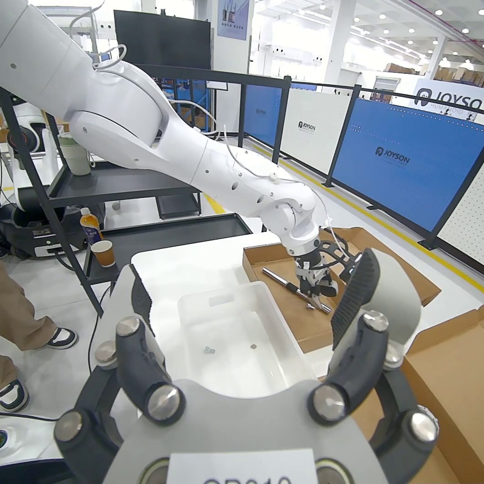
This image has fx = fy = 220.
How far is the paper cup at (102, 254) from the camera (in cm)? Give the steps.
Real span ≈ 9.7 cm
Opposite edges: (100, 240), (104, 267)
Span in pixels = √((104 − 100)² + (267 − 240)²) = 27 px
Distance = focal length × real span ÷ span in pixels = 220 × 9.7 ÷ 27 = 79.0 cm
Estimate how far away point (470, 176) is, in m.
1.480
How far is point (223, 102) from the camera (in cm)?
332.5
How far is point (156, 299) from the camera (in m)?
0.542
